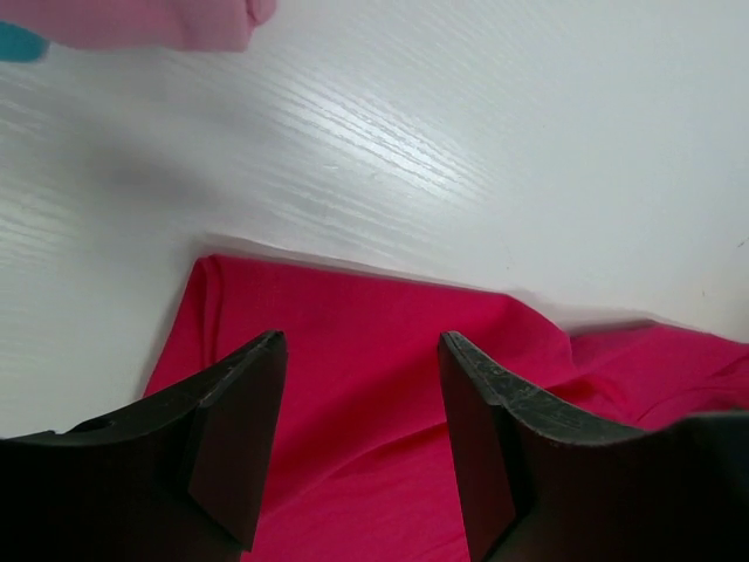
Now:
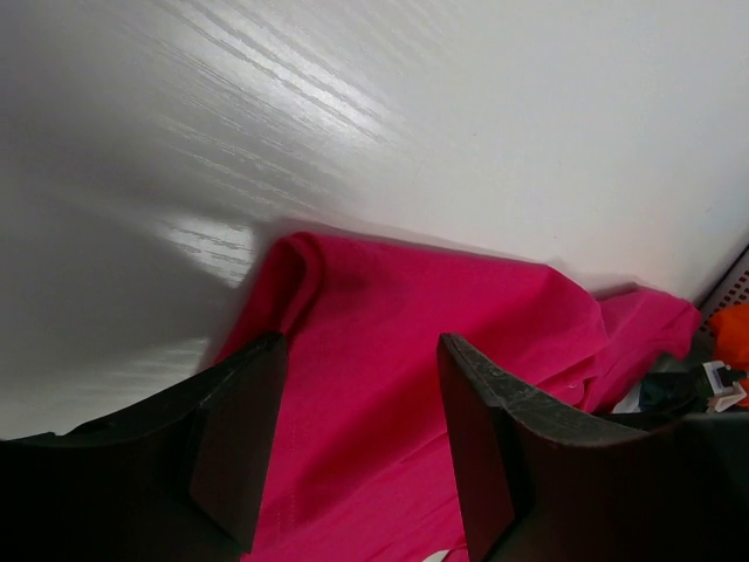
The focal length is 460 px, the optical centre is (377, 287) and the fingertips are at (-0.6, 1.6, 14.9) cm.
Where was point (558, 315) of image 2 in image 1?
[515, 341]
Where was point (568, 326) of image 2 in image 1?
[522, 351]
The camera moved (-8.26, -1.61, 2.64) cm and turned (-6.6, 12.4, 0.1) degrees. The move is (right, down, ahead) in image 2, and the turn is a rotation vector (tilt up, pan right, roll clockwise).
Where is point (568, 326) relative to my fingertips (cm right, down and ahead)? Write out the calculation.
Same point in image 1: (522, 351)
Lens distortion: small
Corrected for the turn = (522, 351) rotated by (6.6, -12.4, -0.1) degrees = (417, 296)
Disparity in x = 417 − 568 = -151 px
Pixels from centre = 417 − 377 = 40 px
Depth = (focal length × move right − pixels from centre × move ahead) ÷ disparity = (460 × (-8.26) − 40 × 2.64) ÷ (-151) = (-3799.6 − 105.6) ÷ (-151) = -3905.2 ÷ (-151) = 25.9 cm
Right of the camera = (x − centre x) × depth ÷ focal length = (568 − 377) × 25.9 ÷ 460 = 10.8 cm
Down from the camera = (y − centre y) × depth ÷ focal length = (326 − 287) × 25.9 ÷ 460 = 2.2 cm
From the fingertips = (right, down, depth) − fingertips = (10.8, 2.2, 25.9) − (-0.6, 1.6, 14.9) = (11.4, 0.6, 11.0) cm
Between the fingers? no
